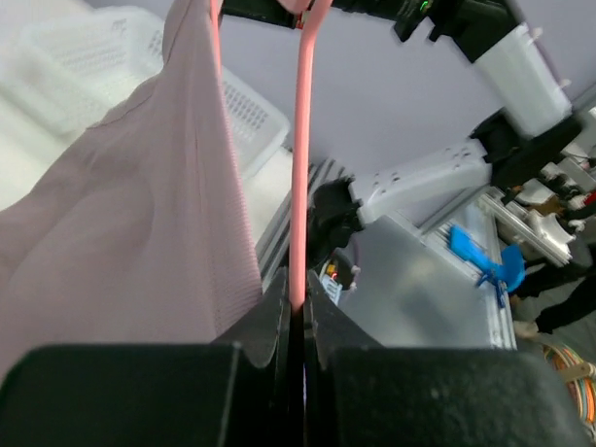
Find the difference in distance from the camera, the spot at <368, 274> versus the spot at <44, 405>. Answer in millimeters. about 688mm
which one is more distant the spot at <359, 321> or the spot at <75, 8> the spot at <75, 8>
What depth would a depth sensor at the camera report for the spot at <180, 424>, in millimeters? about 30mm
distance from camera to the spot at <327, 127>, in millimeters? about 855mm
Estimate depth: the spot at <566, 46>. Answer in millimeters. about 640mm
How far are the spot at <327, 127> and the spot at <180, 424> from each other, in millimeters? about 860mm
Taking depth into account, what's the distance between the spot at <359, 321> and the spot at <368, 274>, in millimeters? about 111mm
